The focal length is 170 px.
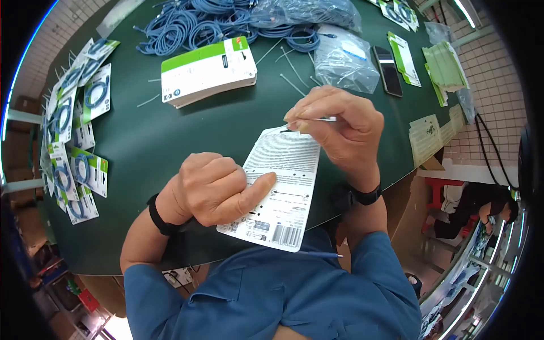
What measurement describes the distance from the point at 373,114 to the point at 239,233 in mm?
180

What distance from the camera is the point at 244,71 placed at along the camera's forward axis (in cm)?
27.8

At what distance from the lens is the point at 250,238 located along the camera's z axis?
165 mm

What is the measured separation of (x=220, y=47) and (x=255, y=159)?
24.3cm

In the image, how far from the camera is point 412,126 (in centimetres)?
36.5

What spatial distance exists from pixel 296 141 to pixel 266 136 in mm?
53

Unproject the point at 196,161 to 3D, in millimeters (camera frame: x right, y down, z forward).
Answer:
(-77, -7, 181)

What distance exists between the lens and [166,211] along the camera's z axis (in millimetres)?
218

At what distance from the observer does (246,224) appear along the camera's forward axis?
0.17 meters

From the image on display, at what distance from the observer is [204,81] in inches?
10.75

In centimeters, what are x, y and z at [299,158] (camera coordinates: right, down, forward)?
(4.0, -1.1, 20.7)

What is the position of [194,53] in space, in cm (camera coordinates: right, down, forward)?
(-14.3, -22.7, 26.9)

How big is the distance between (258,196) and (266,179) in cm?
2.0

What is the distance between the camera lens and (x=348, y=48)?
29.4 centimetres

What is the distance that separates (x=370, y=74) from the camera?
0.29 m

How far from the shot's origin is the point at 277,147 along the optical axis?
23.2 centimetres
